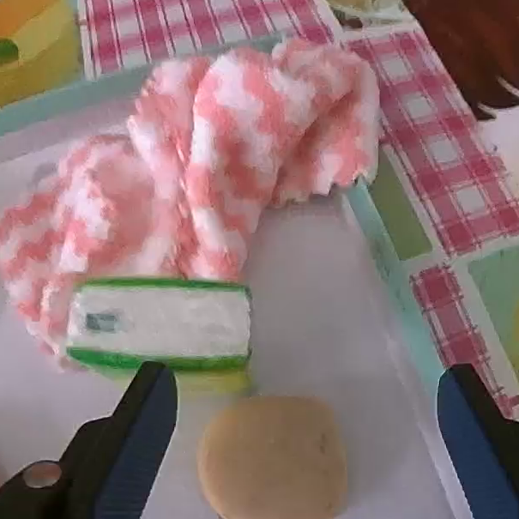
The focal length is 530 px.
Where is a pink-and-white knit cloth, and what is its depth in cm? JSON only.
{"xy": [228, 136], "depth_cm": 16.6}
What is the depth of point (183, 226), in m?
0.177
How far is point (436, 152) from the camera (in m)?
0.229
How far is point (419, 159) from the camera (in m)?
0.227
